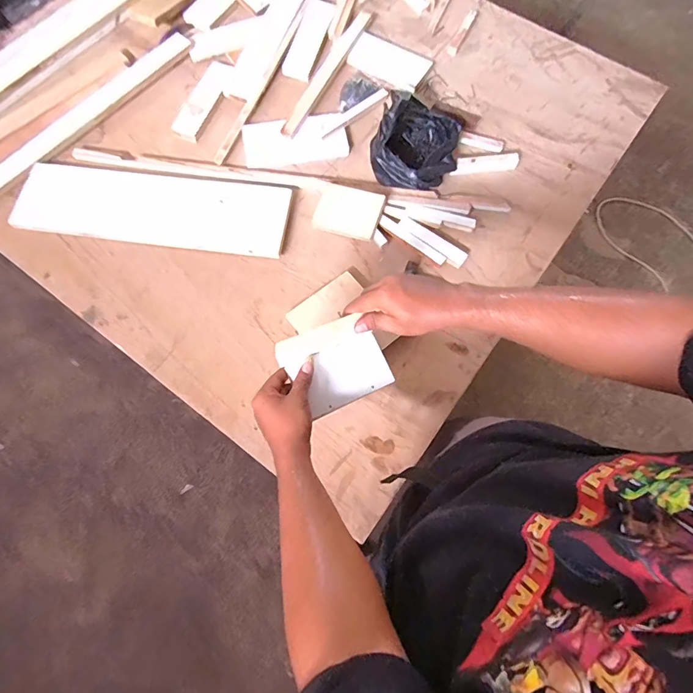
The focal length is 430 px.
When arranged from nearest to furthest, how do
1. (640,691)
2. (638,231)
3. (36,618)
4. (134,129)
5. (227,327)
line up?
(640,691) < (227,327) < (134,129) < (36,618) < (638,231)

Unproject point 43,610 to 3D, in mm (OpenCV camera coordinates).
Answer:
(-833, 726, 1168)

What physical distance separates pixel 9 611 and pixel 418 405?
1.268 metres

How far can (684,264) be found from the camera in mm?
1566

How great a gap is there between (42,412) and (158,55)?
1.113 meters

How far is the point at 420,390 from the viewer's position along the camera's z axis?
2.462 ft

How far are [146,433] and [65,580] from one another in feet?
1.453

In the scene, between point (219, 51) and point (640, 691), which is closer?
point (640, 691)

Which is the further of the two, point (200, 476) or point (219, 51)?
point (200, 476)

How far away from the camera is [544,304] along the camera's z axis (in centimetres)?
44.5

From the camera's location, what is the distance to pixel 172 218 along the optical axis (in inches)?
32.95

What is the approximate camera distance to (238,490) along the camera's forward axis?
134.3 cm

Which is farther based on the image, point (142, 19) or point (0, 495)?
point (0, 495)

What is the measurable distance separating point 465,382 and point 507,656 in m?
0.516

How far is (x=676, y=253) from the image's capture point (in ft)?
5.174

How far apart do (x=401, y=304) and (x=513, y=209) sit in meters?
0.484

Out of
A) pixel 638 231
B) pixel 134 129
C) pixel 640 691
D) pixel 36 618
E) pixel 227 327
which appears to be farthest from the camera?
pixel 638 231

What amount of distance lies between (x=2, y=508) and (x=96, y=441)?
0.300 metres

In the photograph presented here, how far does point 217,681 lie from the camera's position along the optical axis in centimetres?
118.1

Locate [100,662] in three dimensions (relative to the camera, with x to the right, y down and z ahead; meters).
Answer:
(-0.674, 0.866, 1.165)

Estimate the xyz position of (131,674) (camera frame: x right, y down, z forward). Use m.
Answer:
(-0.587, 0.898, 1.162)

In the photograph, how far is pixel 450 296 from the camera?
50.2cm

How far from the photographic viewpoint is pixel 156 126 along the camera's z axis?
0.902 metres
